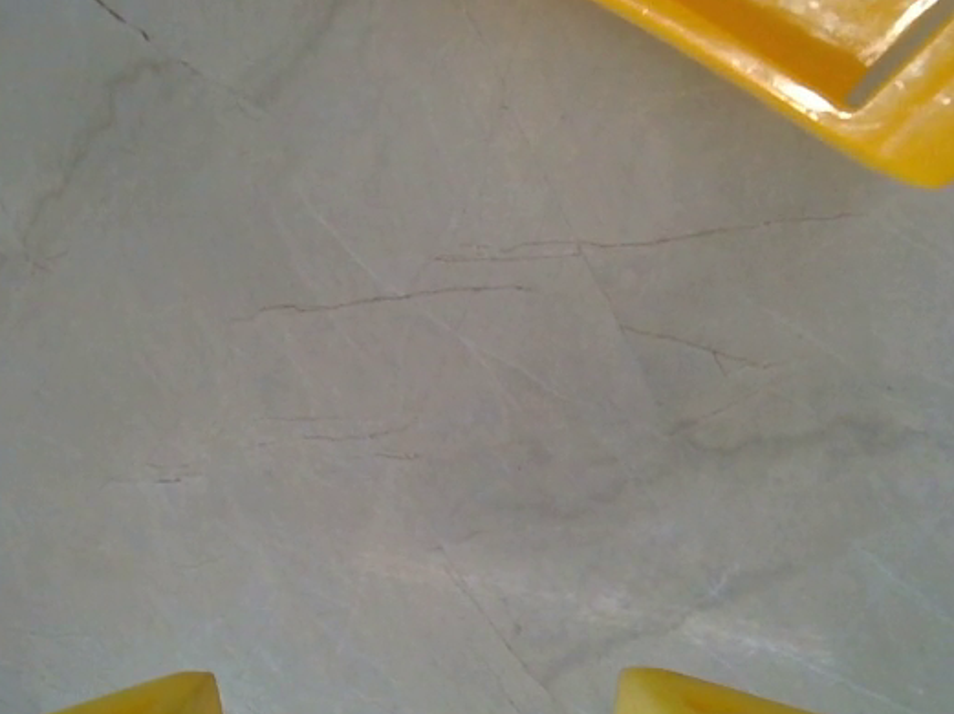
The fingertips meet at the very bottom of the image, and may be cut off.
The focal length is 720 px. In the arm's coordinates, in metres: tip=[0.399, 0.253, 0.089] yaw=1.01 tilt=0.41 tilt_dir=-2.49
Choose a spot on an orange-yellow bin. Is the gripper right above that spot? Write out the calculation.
Orange-yellow bin: at (852, 66)
Spot straight below the gripper: (541, 498)
Offset right in the picture ~ 0.046 m
Offset up in the picture ~ 0.081 m
Picture right, in the arm's axes = (cos(yaw), sin(yaw)) = (cos(1.01), sin(1.01)) = (0.532, 0.847)
Picture up, in the arm's axes = (-sin(yaw), cos(yaw)) = (-0.847, 0.532)
Move = offset right * picture right + offset up * picture up = 0.046 * (0.532, 0.847) + 0.081 * (-0.847, 0.532) = (-0.044, 0.082) m
Target = tip + move = (0.399, 0.253) + (-0.044, 0.082) = (0.355, 0.335) m
Distance to move = sqrt((-0.044)**2 + 0.082**2) = 0.093 m
Lined up (within 0.02 m)? 0.093 >= 0.02, so no
